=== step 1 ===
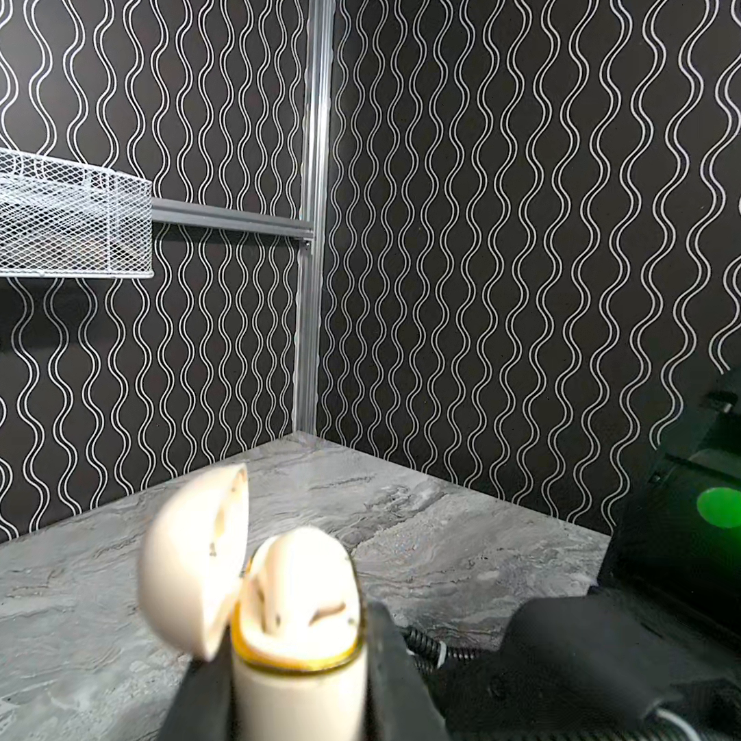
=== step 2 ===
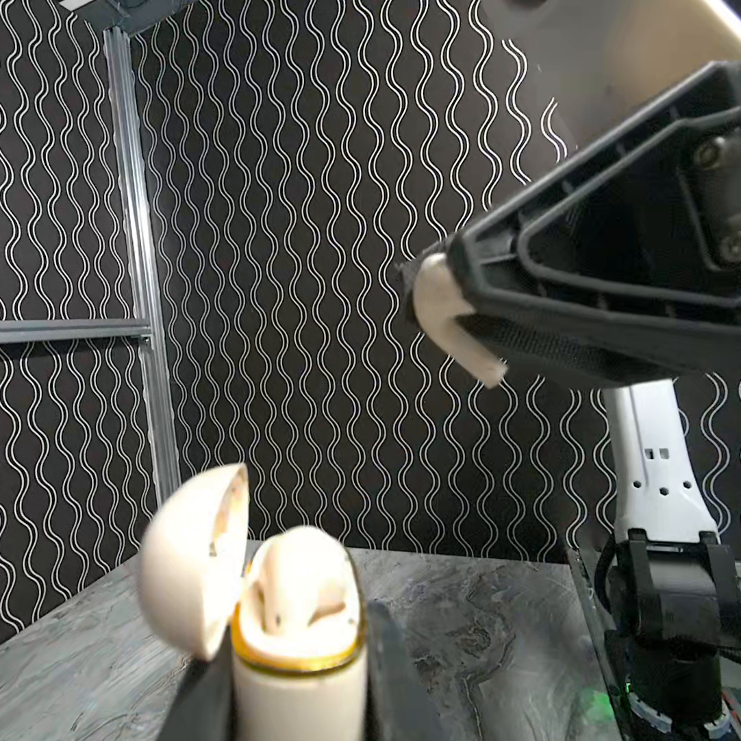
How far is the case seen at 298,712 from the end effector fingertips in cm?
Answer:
3.2 cm.
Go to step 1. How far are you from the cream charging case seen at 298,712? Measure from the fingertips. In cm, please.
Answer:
3.2 cm.
